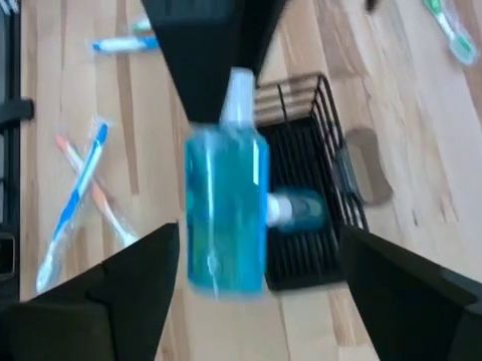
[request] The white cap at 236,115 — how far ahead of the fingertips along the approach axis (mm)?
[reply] 25 mm
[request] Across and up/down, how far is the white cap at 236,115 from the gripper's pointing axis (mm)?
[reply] Left 8 mm, then up 36 mm
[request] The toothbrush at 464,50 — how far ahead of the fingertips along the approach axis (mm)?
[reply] 256 mm
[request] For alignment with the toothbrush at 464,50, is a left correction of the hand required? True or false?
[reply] False
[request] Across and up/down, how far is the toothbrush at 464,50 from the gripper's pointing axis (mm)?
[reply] Right 225 mm, then up 65 mm
